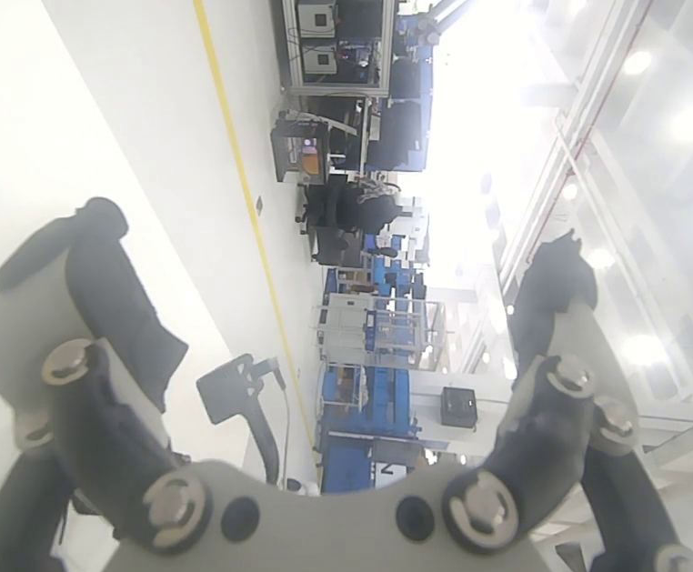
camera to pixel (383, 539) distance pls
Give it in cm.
6.7 centimetres
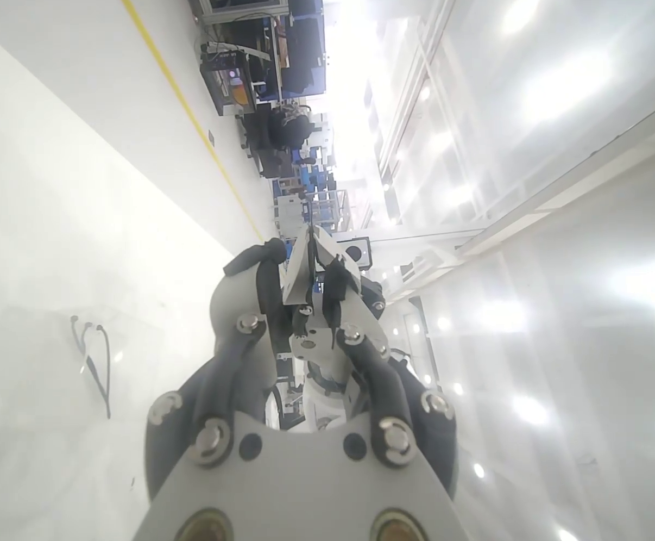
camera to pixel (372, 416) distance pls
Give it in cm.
6.8 centimetres
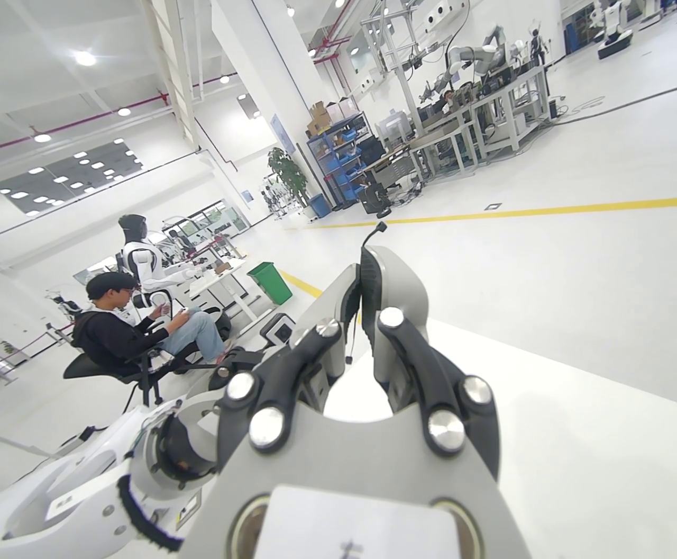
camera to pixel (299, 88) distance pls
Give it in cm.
493.2 centimetres
